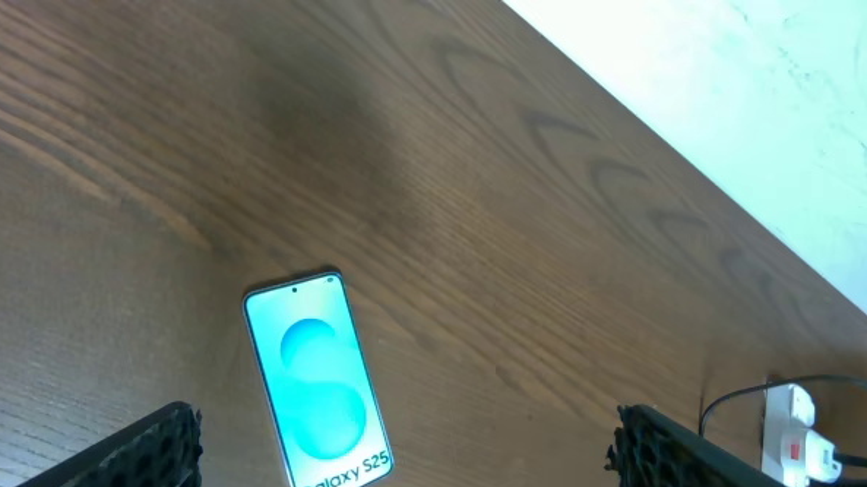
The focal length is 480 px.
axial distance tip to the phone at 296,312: 19.8 centimeters
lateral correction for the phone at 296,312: left
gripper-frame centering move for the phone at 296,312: 7.3 centimeters left and 9.5 centimeters down
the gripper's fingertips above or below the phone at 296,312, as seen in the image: below
